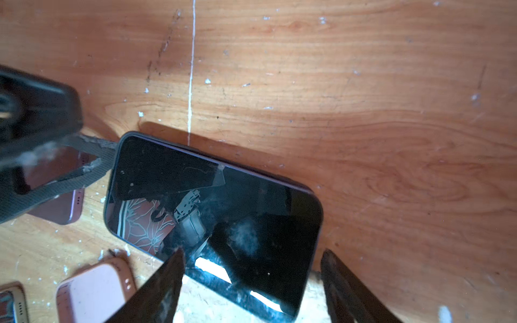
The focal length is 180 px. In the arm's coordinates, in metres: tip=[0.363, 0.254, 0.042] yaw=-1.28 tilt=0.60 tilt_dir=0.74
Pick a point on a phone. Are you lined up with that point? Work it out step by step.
Phone: pixel (243, 219)
Going straight down, the gripper lands at: (256, 250)
Offset right in the picture ≈ -0.008 m
Offset up in the picture ≈ 0.016 m
Picture right, in the arm's axes = (cos(yaw), sin(yaw)) = (cos(-1.28), sin(-1.28)) = (0.287, -0.958)
Picture up, in the arm's axes = (-sin(yaw), cos(yaw)) = (0.958, 0.287)
Move = offset right × picture right + offset up × picture up = -0.008 × (0.287, -0.958) + 0.016 × (0.958, 0.287) = (0.013, 0.012) m
Target = tip + move = (0.363, 0.254) + (0.013, 0.012) = (0.376, 0.266) m
Length of the move = √(0.013² + 0.012²) = 0.018 m
Lined up (within 0.02 m)? 0.018 < 0.02, so yes
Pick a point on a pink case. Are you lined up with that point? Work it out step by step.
Pink case: pixel (92, 294)
Going straight down, the gripper lands at: (256, 250)
Offset right in the picture ≈ -0.143 m
Offset up in the picture ≈ -0.053 m
Picture right, in the arm's axes = (cos(yaw), sin(yaw)) = (cos(-1.28), sin(-1.28)) = (0.287, -0.958)
Picture up, in the arm's axes = (-sin(yaw), cos(yaw)) = (0.958, 0.287)
Move = offset right × picture right + offset up × picture up = -0.143 × (0.287, -0.958) + (-0.053) × (0.958, 0.287) = (-0.092, 0.122) m
Target = tip + move = (0.363, 0.254) + (-0.092, 0.122) = (0.271, 0.376) m
Length of the move = √((-0.092)² + 0.122²) = 0.153 m
Lined up (within 0.02 m)? 0.153 ≥ 0.02, so no
